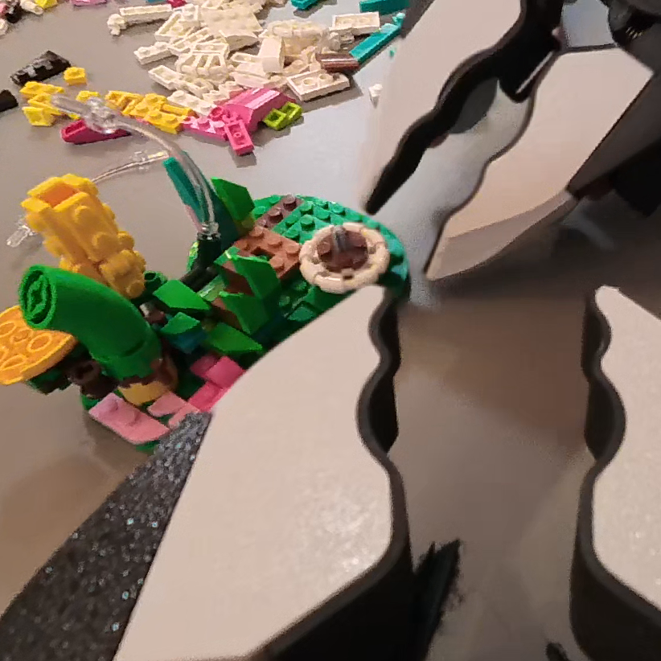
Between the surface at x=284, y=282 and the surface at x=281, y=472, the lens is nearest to the surface at x=281, y=472.
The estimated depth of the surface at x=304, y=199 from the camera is 25.9 centimeters.
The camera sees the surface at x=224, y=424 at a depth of 9.6 centimeters.
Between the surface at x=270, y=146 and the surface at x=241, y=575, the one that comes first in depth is the surface at x=241, y=575.
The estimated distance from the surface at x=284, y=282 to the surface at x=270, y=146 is 9.0 centimeters.
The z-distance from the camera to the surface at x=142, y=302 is 21.1 centimeters.
